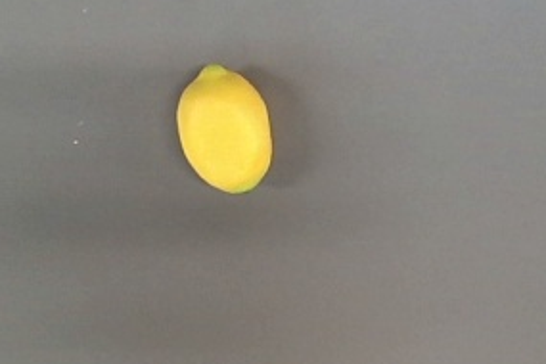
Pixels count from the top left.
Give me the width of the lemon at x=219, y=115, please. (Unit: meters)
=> ~0.061 meters.
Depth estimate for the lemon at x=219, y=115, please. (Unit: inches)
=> ~19.5 inches.
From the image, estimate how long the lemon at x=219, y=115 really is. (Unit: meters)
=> ~0.089 meters.
